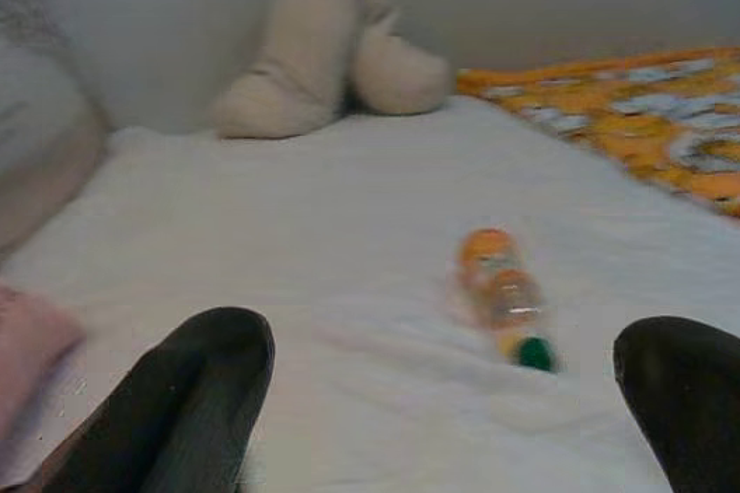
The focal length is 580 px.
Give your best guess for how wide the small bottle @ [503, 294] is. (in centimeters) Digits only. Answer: 6.3
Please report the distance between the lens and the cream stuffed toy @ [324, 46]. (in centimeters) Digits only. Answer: 108.6
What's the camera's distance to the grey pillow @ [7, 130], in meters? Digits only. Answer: 0.772
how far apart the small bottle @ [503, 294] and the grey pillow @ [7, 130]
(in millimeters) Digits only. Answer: 717
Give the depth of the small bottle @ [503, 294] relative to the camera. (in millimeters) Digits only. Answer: 496
